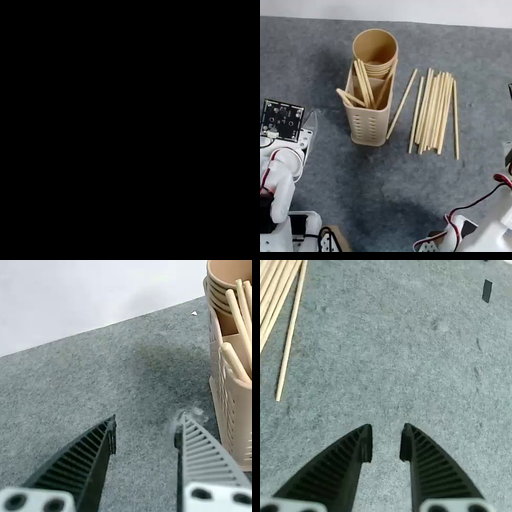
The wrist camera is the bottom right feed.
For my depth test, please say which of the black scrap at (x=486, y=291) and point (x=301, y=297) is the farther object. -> black scrap at (x=486, y=291)
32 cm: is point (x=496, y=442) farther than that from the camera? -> yep
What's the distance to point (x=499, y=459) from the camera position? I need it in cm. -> 40.9
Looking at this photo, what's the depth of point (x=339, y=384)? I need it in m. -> 0.309
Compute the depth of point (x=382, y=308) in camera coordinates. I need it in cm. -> 35.8
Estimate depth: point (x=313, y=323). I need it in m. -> 0.307
